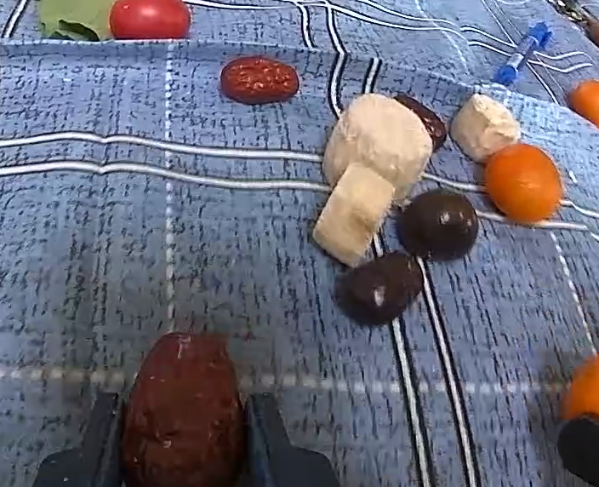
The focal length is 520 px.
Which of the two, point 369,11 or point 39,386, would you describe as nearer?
point 39,386

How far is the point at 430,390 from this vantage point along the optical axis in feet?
0.49

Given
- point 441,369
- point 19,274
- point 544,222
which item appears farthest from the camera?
point 544,222

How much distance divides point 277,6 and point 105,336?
199 mm

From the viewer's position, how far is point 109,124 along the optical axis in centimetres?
17.5

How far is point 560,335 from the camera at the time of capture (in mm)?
176

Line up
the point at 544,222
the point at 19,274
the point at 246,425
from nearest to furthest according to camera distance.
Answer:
the point at 246,425, the point at 19,274, the point at 544,222

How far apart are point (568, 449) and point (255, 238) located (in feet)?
0.38

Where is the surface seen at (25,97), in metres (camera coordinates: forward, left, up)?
(0.176, 0.102, 0.058)

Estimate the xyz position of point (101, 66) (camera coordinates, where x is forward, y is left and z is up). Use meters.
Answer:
(0.189, 0.076, 0.072)

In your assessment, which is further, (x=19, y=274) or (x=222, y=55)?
(x=222, y=55)

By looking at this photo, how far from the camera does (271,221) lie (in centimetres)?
16.7

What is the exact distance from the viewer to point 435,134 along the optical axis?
20.3 centimetres

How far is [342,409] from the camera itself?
0.14 m

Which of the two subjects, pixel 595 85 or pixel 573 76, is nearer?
pixel 595 85

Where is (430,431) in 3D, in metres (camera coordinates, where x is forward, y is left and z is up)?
(0.141, -0.039, -0.052)

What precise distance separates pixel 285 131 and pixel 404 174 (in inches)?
2.04

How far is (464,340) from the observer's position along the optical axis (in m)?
0.16

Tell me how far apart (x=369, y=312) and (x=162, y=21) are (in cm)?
13.8

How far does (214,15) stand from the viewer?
0.23 metres

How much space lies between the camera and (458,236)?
6.61 inches

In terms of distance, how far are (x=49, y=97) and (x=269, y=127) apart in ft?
0.28

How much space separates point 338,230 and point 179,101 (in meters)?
0.09
